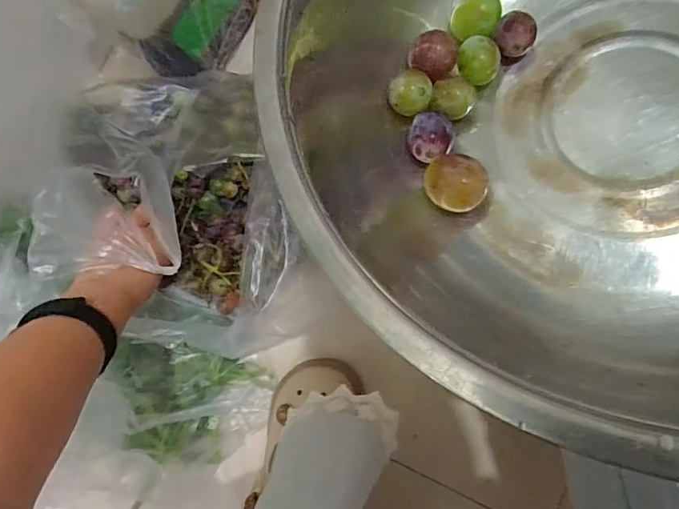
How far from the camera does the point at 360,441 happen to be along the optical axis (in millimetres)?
296

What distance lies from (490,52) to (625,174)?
9.4 centimetres

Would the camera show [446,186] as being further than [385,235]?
No

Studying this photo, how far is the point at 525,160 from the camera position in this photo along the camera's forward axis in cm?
24.5

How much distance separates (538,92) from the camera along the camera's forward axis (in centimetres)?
24.6

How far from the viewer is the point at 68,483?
47.8 cm

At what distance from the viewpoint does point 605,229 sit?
220mm

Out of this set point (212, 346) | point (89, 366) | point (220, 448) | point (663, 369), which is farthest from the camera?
point (220, 448)

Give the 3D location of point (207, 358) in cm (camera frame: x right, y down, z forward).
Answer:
(-16.5, 13.1, 59.3)

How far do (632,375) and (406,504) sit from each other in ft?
1.657

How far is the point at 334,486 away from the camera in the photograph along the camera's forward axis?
25.8 centimetres

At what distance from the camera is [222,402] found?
0.580m

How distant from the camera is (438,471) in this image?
597mm

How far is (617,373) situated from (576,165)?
0.360 feet

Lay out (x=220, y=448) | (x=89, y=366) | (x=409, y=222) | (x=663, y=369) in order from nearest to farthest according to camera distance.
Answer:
1. (x=663, y=369)
2. (x=409, y=222)
3. (x=89, y=366)
4. (x=220, y=448)

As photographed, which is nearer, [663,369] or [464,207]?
[663,369]

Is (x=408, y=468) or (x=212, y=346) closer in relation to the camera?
(x=212, y=346)

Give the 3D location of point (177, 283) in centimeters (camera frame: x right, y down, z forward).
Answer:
(-19.0, 3.4, 55.5)

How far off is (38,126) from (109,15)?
0.252 meters

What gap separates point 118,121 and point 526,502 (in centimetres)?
68.3

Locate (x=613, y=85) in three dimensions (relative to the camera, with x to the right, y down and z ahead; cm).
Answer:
(14.3, -8.8, 23.2)

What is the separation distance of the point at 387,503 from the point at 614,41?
0.574 metres

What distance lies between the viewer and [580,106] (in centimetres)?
23.7
